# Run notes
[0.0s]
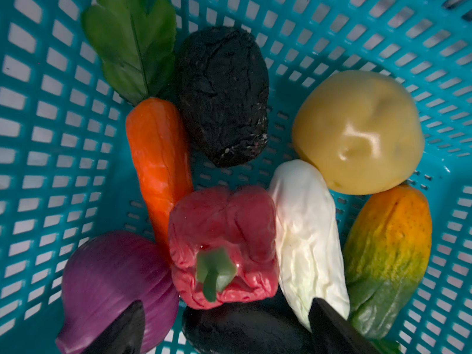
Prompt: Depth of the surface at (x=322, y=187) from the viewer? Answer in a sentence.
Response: The z-distance from the camera to the surface at (x=322, y=187) is 12.6 cm.

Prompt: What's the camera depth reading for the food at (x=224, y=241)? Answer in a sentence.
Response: The image puts the food at (x=224, y=241) at a depth of 9.6 cm.

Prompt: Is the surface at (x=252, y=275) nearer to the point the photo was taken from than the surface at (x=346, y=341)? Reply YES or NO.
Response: NO

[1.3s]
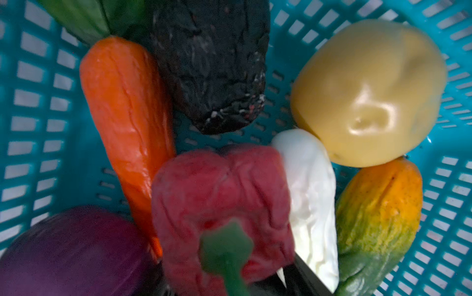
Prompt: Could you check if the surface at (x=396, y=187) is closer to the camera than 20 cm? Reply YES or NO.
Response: YES

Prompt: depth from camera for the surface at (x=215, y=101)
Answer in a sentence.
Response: From where the picture was taken, the surface at (x=215, y=101) is about 7.0 cm away.

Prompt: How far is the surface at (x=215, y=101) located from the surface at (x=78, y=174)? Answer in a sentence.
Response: The straight-line distance between the surface at (x=215, y=101) and the surface at (x=78, y=174) is 10.3 cm.

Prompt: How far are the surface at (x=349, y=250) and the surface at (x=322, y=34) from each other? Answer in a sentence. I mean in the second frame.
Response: The distance from the surface at (x=349, y=250) to the surface at (x=322, y=34) is 13.9 cm.

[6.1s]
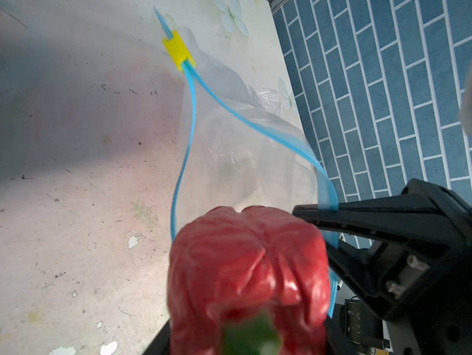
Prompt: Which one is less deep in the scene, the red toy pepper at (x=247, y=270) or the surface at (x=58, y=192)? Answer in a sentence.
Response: When the red toy pepper at (x=247, y=270) and the surface at (x=58, y=192) are compared by distance to the camera, the closer is the red toy pepper at (x=247, y=270).

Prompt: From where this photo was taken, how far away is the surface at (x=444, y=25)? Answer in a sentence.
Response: Measured from the camera, the surface at (x=444, y=25) is 43.2 cm away.

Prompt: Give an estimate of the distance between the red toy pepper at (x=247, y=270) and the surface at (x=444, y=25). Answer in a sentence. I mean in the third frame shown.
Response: The surface at (x=444, y=25) lies at a distance from the red toy pepper at (x=247, y=270) of about 67.2 cm.

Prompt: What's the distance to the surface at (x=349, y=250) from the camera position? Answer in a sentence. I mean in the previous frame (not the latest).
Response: Seen from the camera, the surface at (x=349, y=250) lies at a depth of 12.5 cm.

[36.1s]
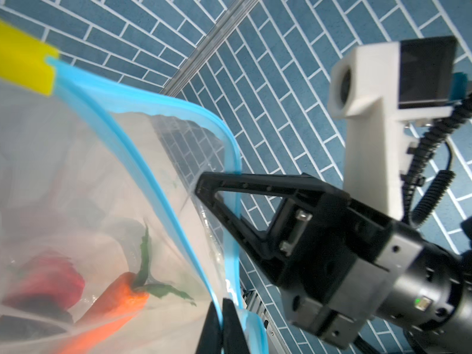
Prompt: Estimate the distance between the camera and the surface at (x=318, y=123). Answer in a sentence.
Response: The camera sees the surface at (x=318, y=123) at a depth of 56.8 cm.

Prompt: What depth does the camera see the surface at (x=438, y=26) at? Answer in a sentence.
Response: Seen from the camera, the surface at (x=438, y=26) lies at a depth of 47.0 cm.

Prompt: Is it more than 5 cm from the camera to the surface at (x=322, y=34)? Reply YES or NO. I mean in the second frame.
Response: YES

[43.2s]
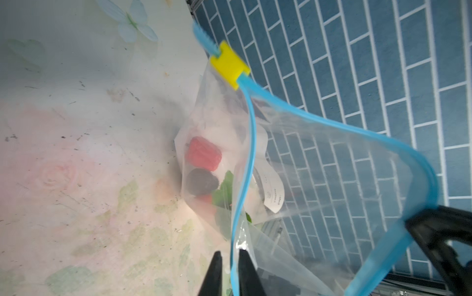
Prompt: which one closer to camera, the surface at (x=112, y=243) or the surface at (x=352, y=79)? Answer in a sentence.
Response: The nearer to the camera, of the surface at (x=112, y=243) and the surface at (x=352, y=79), is the surface at (x=112, y=243).

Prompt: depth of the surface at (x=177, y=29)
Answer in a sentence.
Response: Seen from the camera, the surface at (x=177, y=29) lies at a depth of 43.8 cm.

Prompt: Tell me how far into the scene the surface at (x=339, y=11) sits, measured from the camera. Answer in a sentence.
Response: From the lens, the surface at (x=339, y=11) is about 38.1 cm away.

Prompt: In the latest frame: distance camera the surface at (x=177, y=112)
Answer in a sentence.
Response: From the lens, the surface at (x=177, y=112) is about 39.2 cm away.

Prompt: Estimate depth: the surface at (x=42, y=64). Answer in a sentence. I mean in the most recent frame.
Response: Seen from the camera, the surface at (x=42, y=64) lies at a depth of 23.1 cm.

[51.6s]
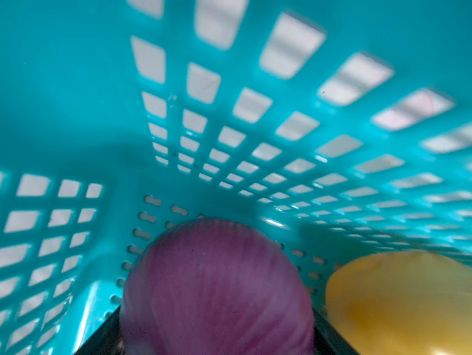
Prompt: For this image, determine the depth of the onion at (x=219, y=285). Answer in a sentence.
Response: The onion at (x=219, y=285) sits 6.1 cm from the camera.

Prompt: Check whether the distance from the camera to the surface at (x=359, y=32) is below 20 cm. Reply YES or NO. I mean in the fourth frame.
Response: NO

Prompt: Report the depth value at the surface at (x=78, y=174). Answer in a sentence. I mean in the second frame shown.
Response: The surface at (x=78, y=174) appears at a camera distance of 10.7 cm.

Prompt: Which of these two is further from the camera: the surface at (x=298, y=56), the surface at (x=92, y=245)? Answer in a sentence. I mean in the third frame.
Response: Of the pair the surface at (x=298, y=56) and the surface at (x=92, y=245), the one farther out is the surface at (x=298, y=56).

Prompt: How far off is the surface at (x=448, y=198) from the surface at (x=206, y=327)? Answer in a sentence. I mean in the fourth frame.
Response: Taking depth into account, the surface at (x=206, y=327) and the surface at (x=448, y=198) are 64.8 cm apart.

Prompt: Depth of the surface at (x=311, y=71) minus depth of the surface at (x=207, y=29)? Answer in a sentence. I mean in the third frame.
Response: The surface at (x=311, y=71) is more remote from the camera than the surface at (x=207, y=29) by 25.1 cm.

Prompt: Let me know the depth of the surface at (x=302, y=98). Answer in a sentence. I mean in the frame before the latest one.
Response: Judging by eye, the surface at (x=302, y=98) is 49.1 cm from the camera.

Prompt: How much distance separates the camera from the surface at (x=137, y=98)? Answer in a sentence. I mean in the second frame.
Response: The z-distance from the camera to the surface at (x=137, y=98) is 7.7 cm.

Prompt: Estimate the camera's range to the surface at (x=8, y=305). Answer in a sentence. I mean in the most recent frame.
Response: The surface at (x=8, y=305) sits 5.4 cm from the camera.

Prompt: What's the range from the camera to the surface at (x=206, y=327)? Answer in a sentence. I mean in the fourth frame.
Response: The z-distance from the camera to the surface at (x=206, y=327) is 7.0 cm.

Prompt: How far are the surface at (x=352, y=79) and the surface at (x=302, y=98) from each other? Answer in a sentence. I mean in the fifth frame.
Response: Measured in 3D, the distance from the surface at (x=352, y=79) to the surface at (x=302, y=98) is 12.1 cm.

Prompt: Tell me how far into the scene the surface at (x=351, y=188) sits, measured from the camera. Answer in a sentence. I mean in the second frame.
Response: The surface at (x=351, y=188) appears at a camera distance of 13.1 cm.

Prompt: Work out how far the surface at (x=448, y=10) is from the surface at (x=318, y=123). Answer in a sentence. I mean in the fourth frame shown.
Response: In the real scene, the surface at (x=448, y=10) and the surface at (x=318, y=123) are separated by 28.6 cm, point to point.

